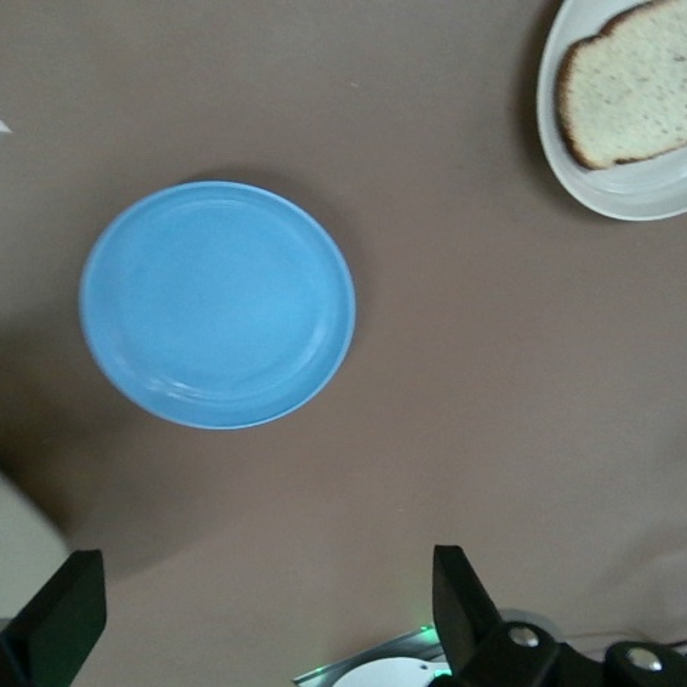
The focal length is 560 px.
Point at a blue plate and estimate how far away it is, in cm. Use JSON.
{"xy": [219, 292], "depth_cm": 42.1}
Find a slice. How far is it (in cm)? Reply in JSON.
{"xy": [654, 85], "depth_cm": 37.8}
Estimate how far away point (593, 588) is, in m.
0.640
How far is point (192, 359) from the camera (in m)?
0.444
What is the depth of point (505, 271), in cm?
44.7
